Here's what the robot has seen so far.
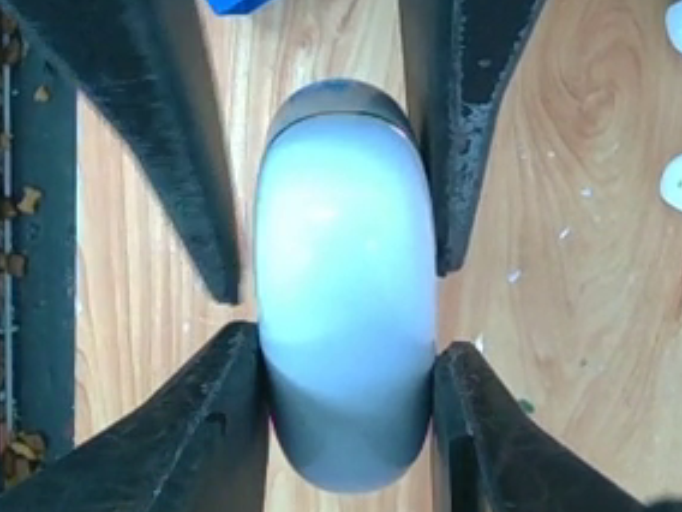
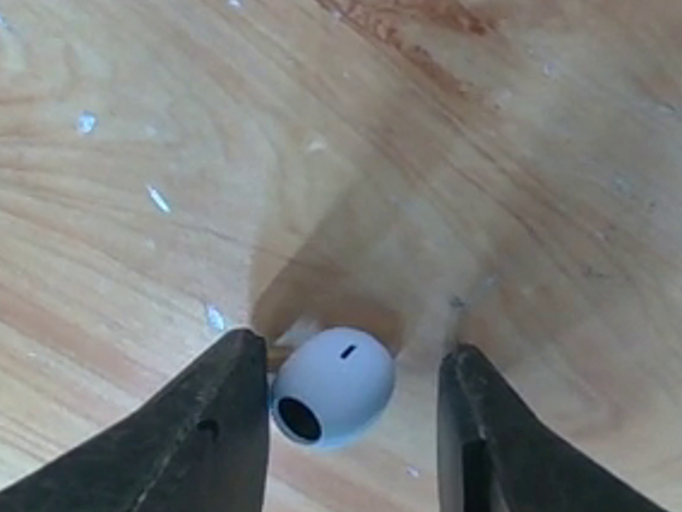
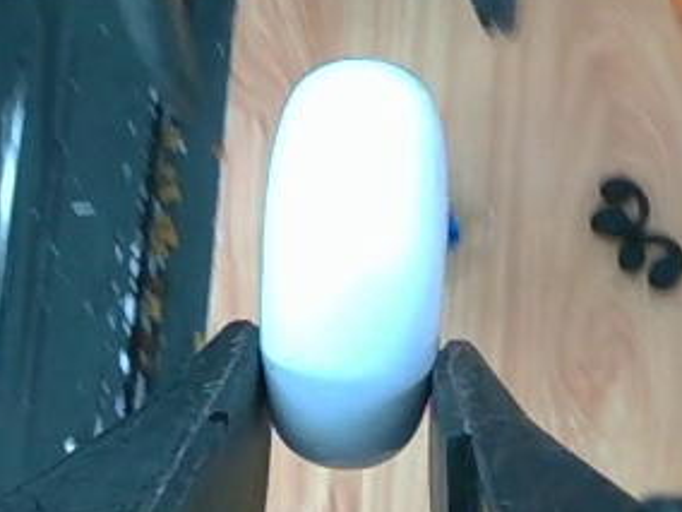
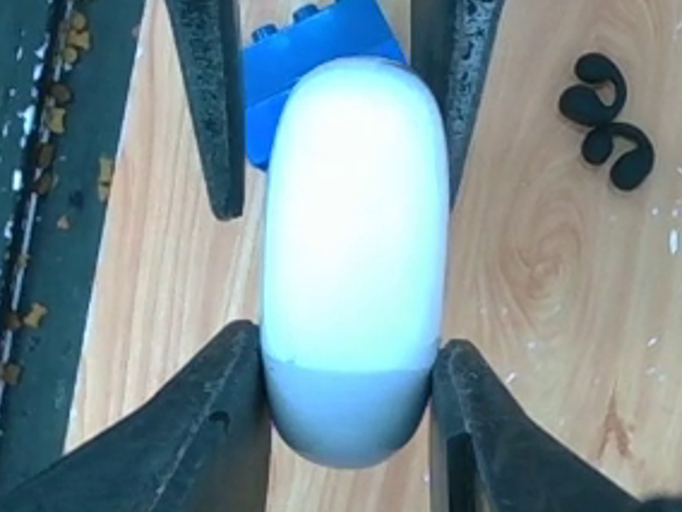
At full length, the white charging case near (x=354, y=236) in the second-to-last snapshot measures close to 50 millimeters.
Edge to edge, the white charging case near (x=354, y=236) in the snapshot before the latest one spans 22 millimeters.
